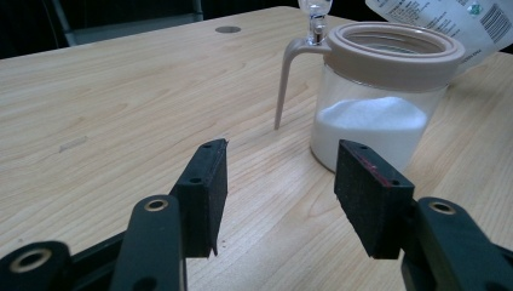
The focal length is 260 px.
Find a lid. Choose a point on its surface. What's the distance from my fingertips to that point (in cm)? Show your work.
Where the fingertips would meet: pixel (279, 163), depth ≈ 11.4 cm
Lid: pixel (396, 57), depth ≈ 13.9 cm
Ahead = object depth − fingertip depth = 13.9 − 11.4 = 2.5 cm
Right of the fingertips ≈ 6.4 cm
Down from the fingertips ≈ -5.4 cm
Total distance = √(ahead² + right² + down²) = √(2.5² + 6.4² + (-5.4)²) = 8.7 cm
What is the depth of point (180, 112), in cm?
26.7
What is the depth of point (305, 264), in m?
0.146
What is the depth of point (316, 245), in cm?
15.5
